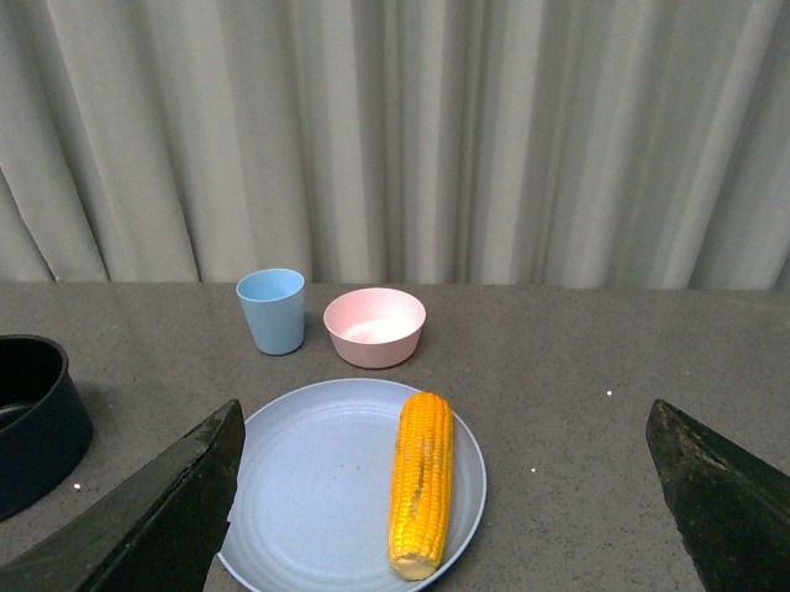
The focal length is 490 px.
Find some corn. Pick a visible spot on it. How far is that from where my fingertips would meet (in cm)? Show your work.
Where the fingertips would meet: pixel (434, 412), depth: about 10.0 cm
Corn: pixel (421, 498), depth: about 36.0 cm
Ahead = object depth - fingertip depth = 36.0 - 10.0 = 26.0 cm
Right of the fingertips: about 1.1 cm
Down from the fingertips: about 12.2 cm
Distance = sqrt(ahead^2 + right^2 + down^2) = sqrt(26.0^2 + 1.1^2 + 12.2^2) = 28.7 cm
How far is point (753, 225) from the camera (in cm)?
68.6
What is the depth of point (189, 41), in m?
0.580
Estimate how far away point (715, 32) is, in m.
0.574
